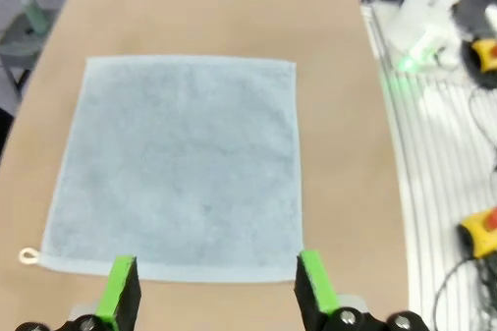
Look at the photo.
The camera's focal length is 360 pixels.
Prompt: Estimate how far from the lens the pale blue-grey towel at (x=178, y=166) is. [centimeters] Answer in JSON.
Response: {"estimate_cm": 48.1}

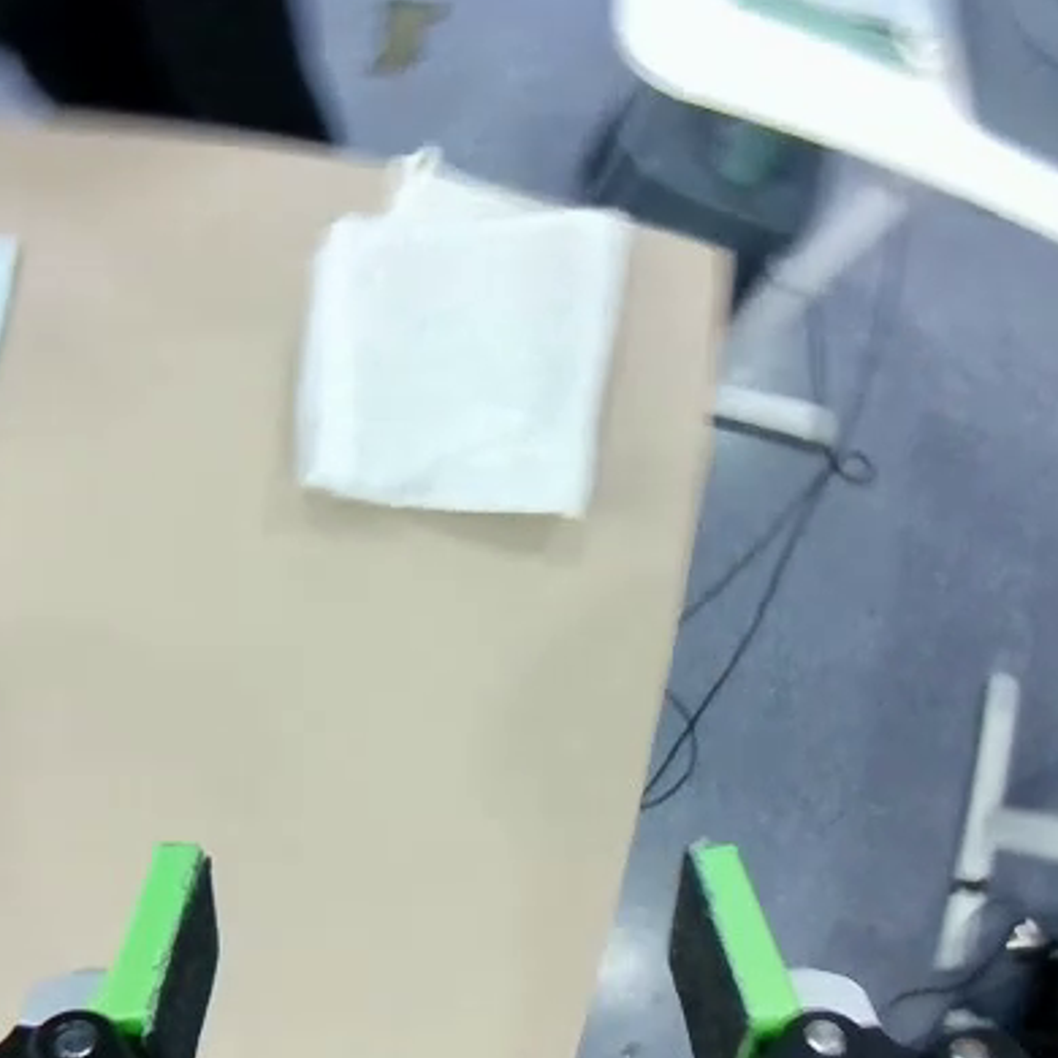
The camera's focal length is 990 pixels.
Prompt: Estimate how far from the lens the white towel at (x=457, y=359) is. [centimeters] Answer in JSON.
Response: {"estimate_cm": 55.5}

